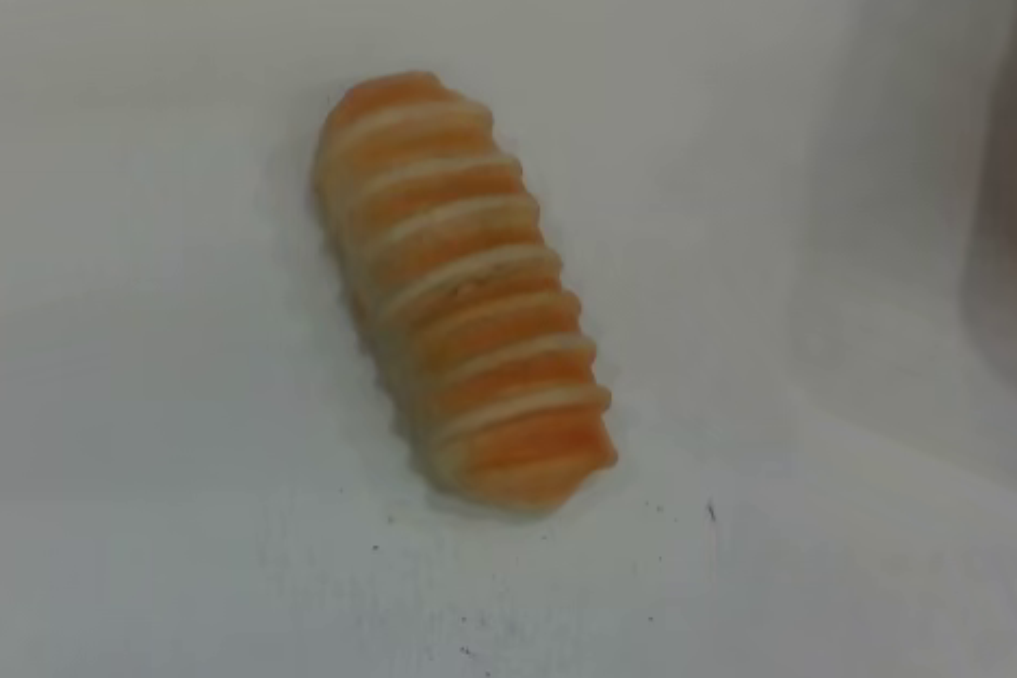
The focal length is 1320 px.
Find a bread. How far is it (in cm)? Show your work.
Pixel: (467, 315)
Opposite edges: (370, 80), (552, 508)
Size in pixels = sqrt((552 - 370)**2 + (508 - 80)**2) = 465 px
True size ~ 14.7 cm
Depth = focal length * true size / size in pixels = 1320 * 14.7 / 465 = 41.7 cm
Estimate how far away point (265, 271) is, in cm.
43.1
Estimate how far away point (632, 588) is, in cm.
41.4
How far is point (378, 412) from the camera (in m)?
0.422
